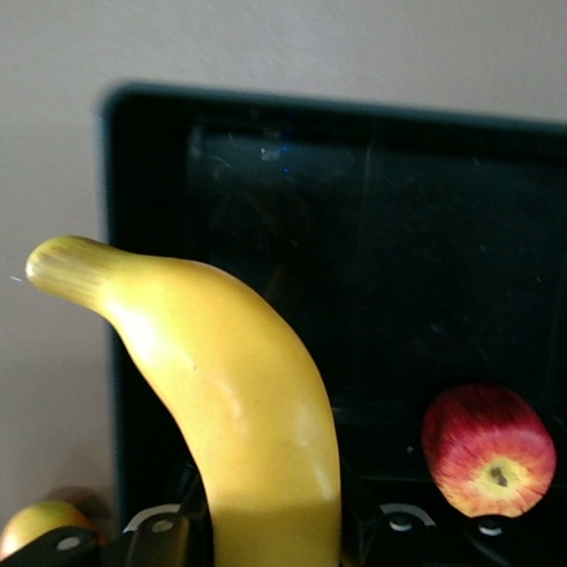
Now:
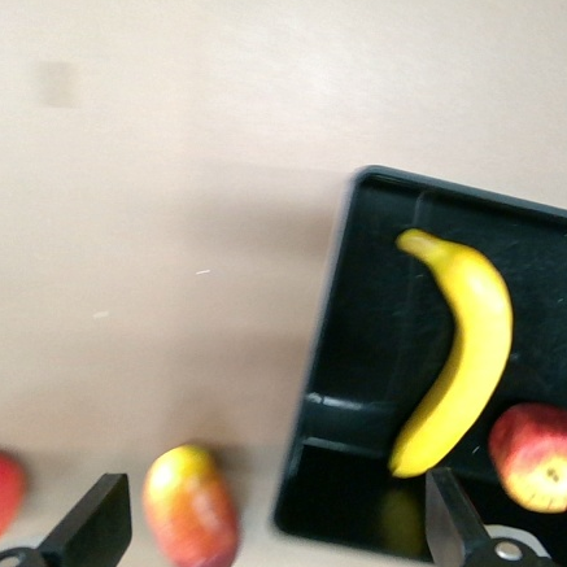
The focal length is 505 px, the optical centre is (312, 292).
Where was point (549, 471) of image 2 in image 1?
[492, 472]
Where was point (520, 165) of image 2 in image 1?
[399, 75]
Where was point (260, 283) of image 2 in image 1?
hidden
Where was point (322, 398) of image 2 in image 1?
hidden
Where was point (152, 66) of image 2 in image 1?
out of view
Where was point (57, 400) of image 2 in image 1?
out of view
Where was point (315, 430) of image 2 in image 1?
hidden
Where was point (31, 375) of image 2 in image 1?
out of view
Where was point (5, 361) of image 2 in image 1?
out of view
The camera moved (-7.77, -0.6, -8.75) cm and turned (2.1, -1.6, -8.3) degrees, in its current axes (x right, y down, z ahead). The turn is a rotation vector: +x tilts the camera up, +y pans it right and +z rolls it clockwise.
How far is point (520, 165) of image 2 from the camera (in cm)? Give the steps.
Same point in image 1: (399, 75)
Lens distortion: small
With the camera's turn undone = (399, 75) rotated by (-2.1, 1.6, 8.3) degrees = (441, 111)
Shift in x = 441 − 520 = -79 px
Pixels from centre = 441 − 312 = 129 px
Depth = (focal length × move right − pixels from centre × move ahead) ÷ shift = (505 × (-7.77) − 129 × (-8.75)) ÷ (-79) = (-3923.85 − (-1128.75)) ÷ (-79) = -2795.1 ÷ (-79) = 35.4 cm
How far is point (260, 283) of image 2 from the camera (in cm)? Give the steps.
Same point in image 1: hidden, so can't triangulate
Depth ≈ 38.1 cm
